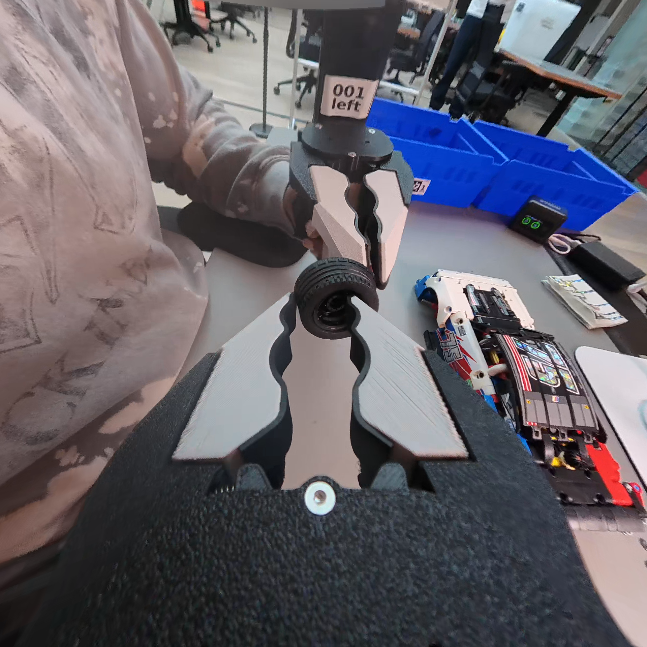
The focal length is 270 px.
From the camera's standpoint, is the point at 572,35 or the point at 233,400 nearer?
the point at 233,400

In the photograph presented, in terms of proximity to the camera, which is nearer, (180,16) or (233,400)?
(233,400)

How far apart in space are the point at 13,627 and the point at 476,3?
437.2 centimetres

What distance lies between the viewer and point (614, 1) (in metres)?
3.846

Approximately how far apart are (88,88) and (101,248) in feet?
0.326

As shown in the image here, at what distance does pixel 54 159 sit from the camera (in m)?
0.144

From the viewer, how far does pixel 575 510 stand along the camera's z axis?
0.637ft

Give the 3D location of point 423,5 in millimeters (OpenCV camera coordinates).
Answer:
(620, -1979, 1690)

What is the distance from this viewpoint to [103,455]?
18.6 centimetres

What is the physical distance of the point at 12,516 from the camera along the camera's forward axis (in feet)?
0.524

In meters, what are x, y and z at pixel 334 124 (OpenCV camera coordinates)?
(0.009, -0.160, 0.218)

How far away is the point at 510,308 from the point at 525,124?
16.411 ft

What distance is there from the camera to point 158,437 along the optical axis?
2.62 inches

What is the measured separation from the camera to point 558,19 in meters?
2.886

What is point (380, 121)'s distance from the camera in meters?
0.589

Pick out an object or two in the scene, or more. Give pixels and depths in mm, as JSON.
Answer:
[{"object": "partly built toy race car", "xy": [525, 378], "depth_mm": 231}, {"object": "sticker sheet", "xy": [581, 301], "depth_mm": 418}, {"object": "grey table", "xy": [472, 245], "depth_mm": 483}, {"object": "black toy wheel", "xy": [329, 280], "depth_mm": 131}]

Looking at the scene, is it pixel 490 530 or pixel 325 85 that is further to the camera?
pixel 325 85

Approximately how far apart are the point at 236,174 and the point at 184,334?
213mm
